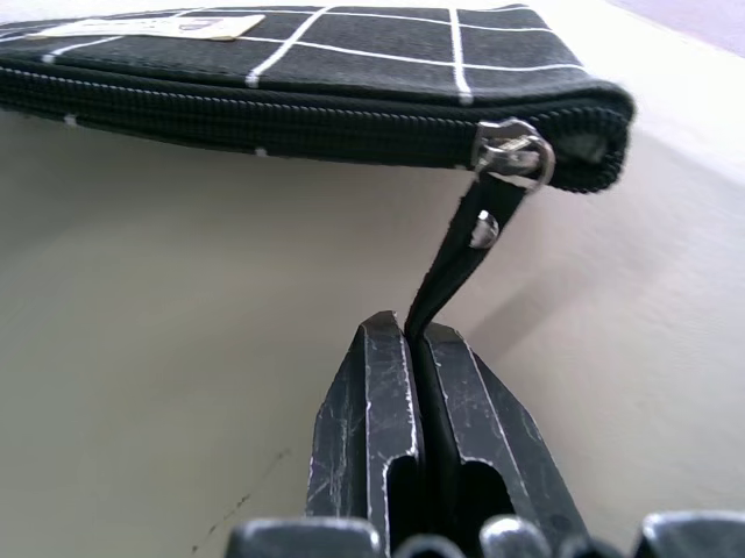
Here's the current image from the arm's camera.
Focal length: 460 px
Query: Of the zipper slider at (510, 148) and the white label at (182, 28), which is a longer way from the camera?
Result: white label
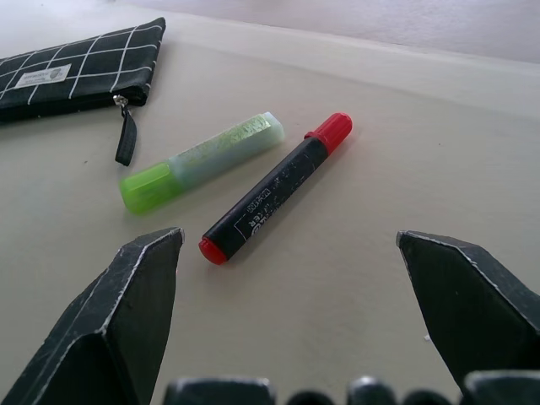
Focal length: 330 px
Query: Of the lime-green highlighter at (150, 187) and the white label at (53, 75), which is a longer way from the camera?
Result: white label
